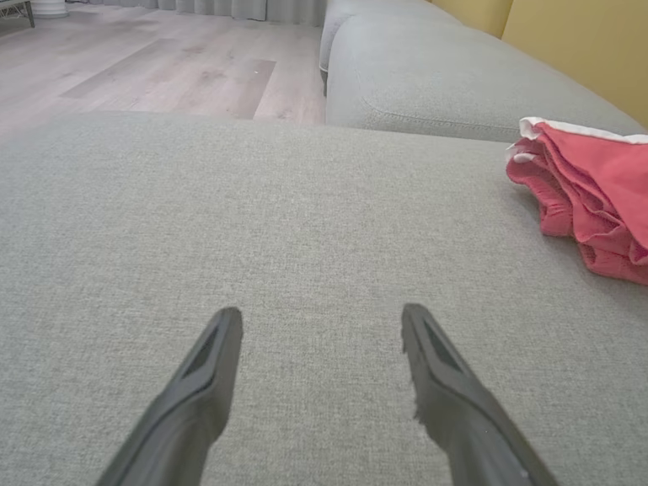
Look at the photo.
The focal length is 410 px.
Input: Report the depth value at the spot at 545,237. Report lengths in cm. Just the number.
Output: 30
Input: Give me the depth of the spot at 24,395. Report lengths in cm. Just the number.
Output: 17
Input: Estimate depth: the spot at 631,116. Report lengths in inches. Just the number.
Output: 34
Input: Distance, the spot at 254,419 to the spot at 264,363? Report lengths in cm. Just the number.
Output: 3
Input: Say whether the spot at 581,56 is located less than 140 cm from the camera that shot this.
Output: Yes
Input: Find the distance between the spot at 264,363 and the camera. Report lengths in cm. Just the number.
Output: 19
